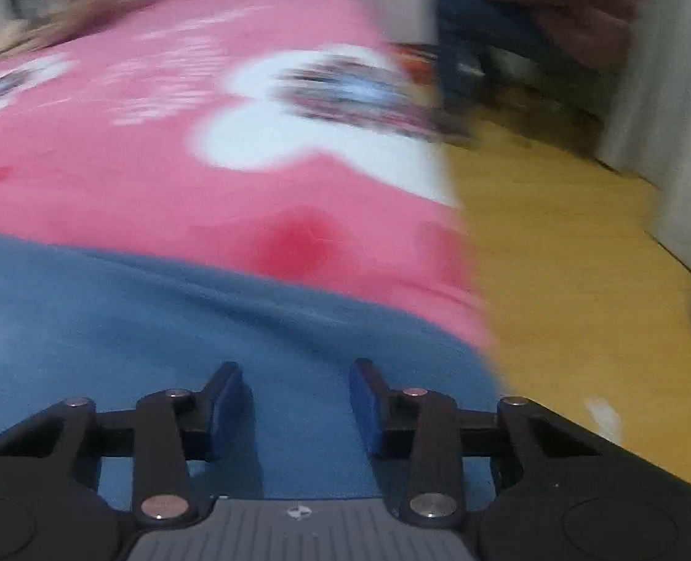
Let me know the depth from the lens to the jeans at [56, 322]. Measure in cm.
About 15.6 centimeters

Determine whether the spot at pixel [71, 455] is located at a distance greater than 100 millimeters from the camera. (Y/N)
N

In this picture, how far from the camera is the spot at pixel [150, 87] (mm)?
About 395 millimeters

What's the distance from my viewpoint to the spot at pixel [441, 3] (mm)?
About 1042 millimeters

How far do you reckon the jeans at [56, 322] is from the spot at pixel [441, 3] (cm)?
About 121.9 centimeters

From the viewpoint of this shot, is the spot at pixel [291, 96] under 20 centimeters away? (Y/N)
N

